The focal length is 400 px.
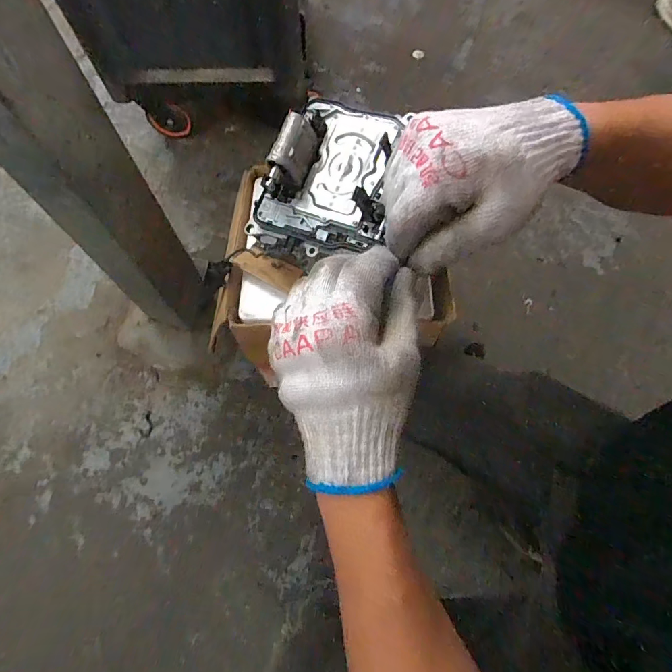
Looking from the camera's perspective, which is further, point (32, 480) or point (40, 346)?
point (40, 346)

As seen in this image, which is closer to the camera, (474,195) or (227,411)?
(474,195)

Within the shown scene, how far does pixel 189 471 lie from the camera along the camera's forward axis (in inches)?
30.14

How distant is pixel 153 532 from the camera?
72.5 cm

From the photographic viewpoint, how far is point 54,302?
0.899m

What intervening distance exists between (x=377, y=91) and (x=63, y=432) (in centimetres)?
121.9

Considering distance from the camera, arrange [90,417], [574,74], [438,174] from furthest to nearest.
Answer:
[574,74], [90,417], [438,174]

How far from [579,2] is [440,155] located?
6.304ft

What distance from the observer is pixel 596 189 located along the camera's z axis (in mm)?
345

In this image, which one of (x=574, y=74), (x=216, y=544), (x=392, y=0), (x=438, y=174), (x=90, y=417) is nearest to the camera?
(x=438, y=174)

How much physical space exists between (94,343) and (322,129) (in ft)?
2.218

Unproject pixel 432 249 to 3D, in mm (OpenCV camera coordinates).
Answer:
(58, -52, 240)

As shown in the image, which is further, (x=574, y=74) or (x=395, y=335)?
(x=574, y=74)

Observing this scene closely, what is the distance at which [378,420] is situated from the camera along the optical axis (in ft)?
0.716

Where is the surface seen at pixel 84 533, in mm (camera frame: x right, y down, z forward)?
(-455, 356, 721)

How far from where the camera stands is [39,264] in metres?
0.933

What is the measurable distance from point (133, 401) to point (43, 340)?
0.265 meters

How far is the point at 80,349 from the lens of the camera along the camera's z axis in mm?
863

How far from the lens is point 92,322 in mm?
881

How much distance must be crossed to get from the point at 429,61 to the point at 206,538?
143.8cm

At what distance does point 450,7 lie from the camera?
1.436m

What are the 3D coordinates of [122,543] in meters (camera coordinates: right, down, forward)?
(-0.379, 0.368, 0.710)

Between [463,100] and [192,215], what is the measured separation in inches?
35.69
